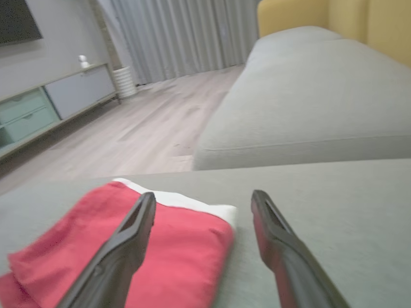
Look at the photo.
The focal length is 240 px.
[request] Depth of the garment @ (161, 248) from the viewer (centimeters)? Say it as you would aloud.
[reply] Eighteen centimetres
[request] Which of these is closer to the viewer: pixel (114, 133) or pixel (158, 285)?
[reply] Pixel (158, 285)
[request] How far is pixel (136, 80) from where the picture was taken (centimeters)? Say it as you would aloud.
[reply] Four hundred two centimetres
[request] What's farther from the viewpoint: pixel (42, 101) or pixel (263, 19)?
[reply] Pixel (263, 19)
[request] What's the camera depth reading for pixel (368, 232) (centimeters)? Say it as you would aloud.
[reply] Nineteen centimetres
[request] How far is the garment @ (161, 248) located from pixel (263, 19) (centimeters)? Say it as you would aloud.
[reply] Two hundred eighty-two centimetres
